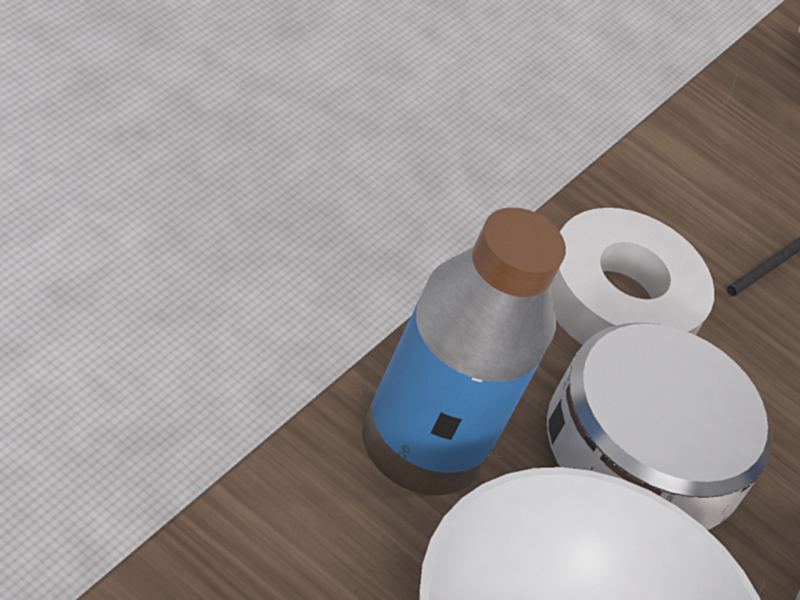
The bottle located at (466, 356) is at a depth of 684 mm.
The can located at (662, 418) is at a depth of 754 mm.
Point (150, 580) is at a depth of 681 mm.
